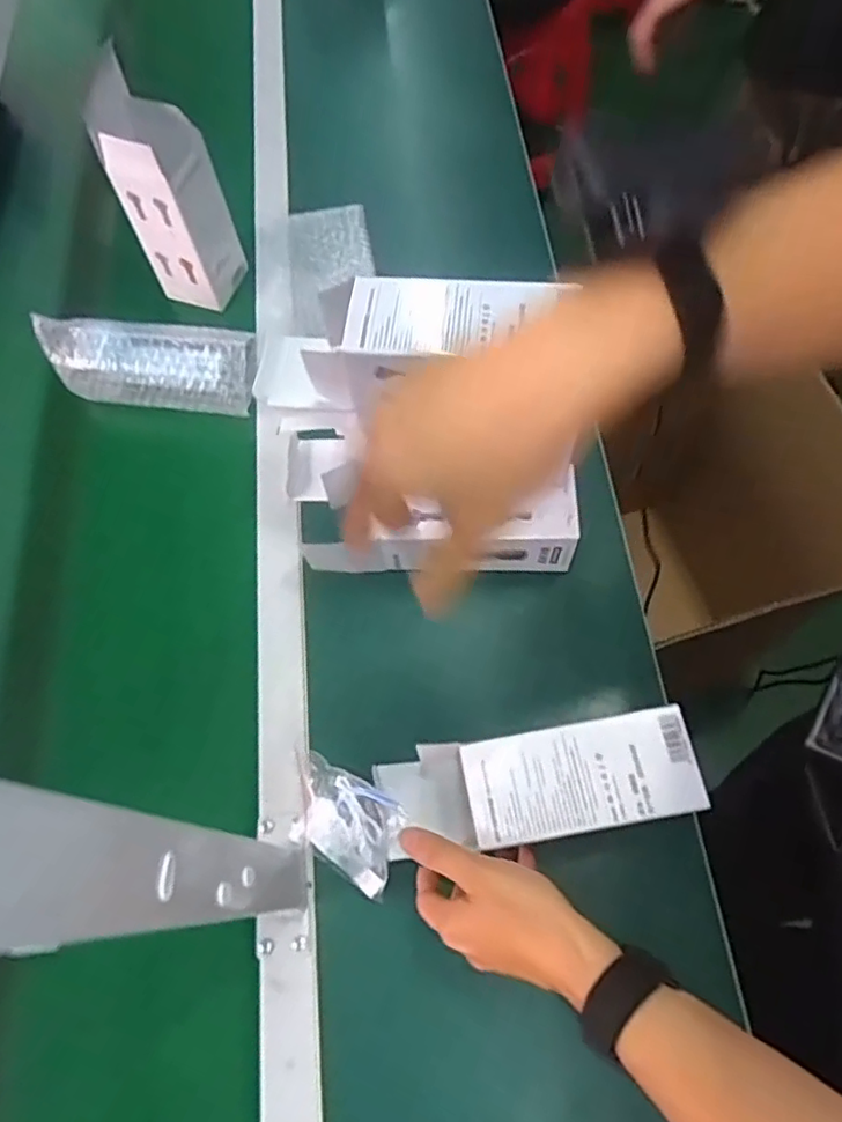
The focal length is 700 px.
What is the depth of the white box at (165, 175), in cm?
69.2
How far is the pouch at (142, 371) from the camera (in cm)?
69.5
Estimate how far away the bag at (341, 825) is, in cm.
53.8
